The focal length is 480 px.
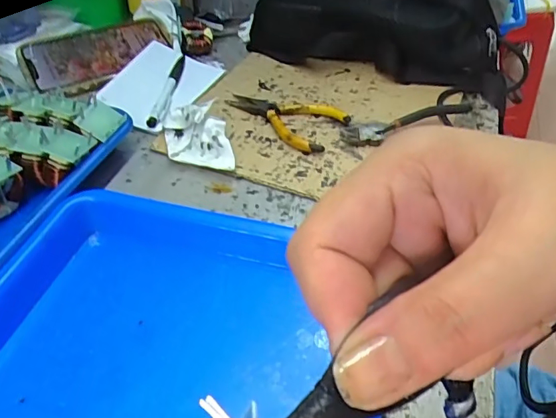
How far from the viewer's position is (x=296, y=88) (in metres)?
0.53

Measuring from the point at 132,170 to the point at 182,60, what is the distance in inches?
7.60

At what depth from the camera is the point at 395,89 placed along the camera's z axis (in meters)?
0.51

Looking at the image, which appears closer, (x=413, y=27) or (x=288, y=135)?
(x=288, y=135)

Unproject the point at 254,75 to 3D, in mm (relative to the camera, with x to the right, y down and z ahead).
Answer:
(-27, -154, 551)

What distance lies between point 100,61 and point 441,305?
0.54m

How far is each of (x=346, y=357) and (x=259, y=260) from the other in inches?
8.96

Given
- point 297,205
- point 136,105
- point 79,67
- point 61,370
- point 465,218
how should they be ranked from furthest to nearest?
point 79,67 → point 136,105 → point 297,205 → point 61,370 → point 465,218

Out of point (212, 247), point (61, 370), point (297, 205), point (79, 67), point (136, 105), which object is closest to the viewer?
point (61, 370)

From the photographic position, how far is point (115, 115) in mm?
425

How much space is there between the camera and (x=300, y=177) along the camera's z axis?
0.42 m

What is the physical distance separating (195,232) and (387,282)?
0.24 m

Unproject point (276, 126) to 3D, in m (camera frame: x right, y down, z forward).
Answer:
(-0.001, -0.080, 0.465)

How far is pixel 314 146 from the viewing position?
0.44 meters

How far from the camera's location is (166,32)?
1.954 ft

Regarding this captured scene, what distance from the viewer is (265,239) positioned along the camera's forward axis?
337 millimetres

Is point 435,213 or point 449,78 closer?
point 435,213

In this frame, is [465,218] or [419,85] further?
[419,85]

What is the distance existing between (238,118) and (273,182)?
0.10 m

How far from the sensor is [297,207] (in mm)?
393

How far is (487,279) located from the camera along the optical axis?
0.11 m

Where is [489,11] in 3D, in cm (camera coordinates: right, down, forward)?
(22.9, -21.4, 51.0)

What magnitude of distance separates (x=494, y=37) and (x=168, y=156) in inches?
13.31
